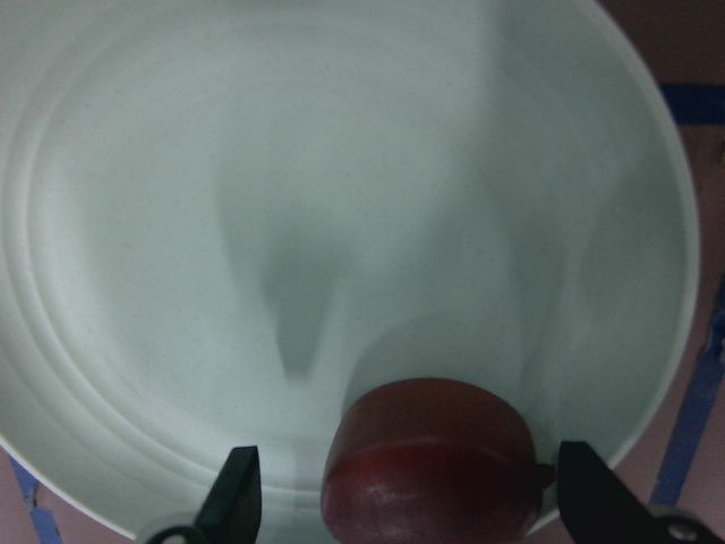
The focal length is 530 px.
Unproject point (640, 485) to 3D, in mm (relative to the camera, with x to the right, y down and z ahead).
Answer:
(97, 75, 185)

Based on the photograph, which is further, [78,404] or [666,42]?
[78,404]

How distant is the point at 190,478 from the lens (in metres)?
0.180

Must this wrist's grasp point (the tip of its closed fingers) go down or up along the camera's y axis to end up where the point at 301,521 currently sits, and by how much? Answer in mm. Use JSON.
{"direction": "down", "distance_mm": 27}

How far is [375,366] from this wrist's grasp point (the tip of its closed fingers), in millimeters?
30

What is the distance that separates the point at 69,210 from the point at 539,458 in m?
0.155

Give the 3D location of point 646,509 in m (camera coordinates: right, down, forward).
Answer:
(0.060, 0.050, 0.112)

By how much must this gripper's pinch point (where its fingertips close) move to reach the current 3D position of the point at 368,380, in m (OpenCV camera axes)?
(-0.011, -0.024, 0.005)

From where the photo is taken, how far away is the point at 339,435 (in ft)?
0.530

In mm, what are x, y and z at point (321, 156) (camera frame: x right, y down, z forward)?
(-12, -31, 138)

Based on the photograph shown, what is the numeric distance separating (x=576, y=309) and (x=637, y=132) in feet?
0.170

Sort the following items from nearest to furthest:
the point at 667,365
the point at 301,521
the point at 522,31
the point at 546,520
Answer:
the point at 522,31
the point at 667,365
the point at 546,520
the point at 301,521

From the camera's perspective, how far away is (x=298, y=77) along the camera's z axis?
12.9 centimetres

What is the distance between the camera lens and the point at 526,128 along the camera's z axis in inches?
5.02

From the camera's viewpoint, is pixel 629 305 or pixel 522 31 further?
pixel 629 305

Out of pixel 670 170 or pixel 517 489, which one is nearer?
pixel 670 170

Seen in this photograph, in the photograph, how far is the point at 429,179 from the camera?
13.8cm

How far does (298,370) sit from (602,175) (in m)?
0.103

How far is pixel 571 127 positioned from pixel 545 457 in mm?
97

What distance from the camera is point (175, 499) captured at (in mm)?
177

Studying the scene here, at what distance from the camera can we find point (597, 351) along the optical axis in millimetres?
145

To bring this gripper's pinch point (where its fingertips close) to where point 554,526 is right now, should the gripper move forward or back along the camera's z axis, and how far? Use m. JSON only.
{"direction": "forward", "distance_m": 0.035}

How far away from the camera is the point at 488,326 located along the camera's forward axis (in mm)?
155

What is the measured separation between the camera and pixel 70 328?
16.0 centimetres

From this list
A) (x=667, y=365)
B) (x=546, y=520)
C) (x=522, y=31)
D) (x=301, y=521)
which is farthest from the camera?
(x=301, y=521)

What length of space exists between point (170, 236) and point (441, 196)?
0.077m
